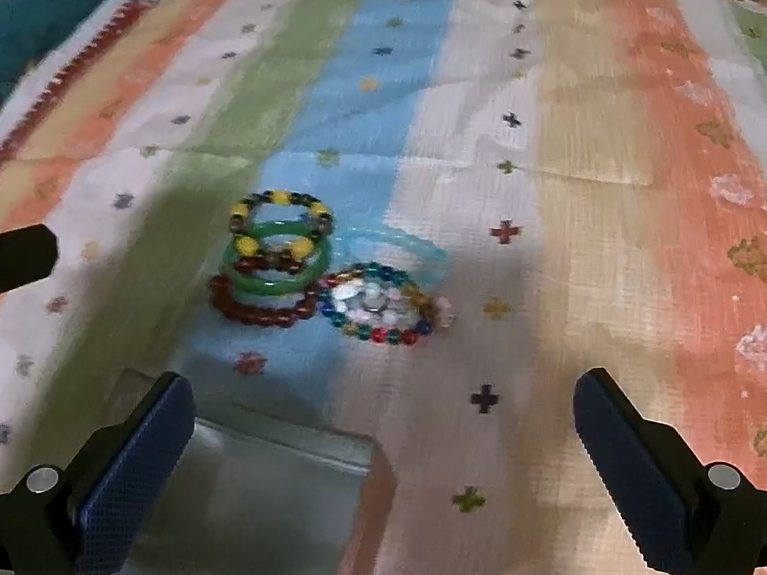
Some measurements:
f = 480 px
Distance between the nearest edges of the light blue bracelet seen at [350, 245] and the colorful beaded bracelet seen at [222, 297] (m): 0.021 m
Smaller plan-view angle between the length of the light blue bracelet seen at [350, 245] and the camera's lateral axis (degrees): 24°
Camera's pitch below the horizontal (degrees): 58°
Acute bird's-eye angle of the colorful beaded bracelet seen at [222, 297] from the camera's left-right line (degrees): 8°
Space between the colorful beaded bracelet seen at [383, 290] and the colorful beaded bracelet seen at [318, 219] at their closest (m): 0.024 m
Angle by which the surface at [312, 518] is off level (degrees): 2°
